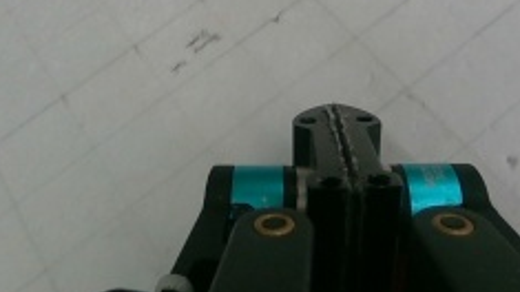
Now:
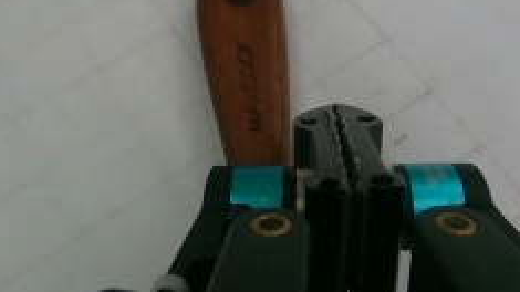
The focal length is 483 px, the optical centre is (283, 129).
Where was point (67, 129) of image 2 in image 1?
hidden
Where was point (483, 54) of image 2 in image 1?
out of view
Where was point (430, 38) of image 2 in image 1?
out of view
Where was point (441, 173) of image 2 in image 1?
on the gripper
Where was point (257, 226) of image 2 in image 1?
on the gripper
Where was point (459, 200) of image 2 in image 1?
on the gripper
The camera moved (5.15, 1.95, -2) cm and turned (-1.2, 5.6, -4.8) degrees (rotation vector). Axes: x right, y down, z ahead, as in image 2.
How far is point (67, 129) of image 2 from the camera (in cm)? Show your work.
In image 1: hidden, so can't triangulate
Depth by eye ≈ 12.9 cm
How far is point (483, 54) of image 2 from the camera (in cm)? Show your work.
In image 1: out of view, so can't triangulate
Depth by eye ≈ 13.4 cm
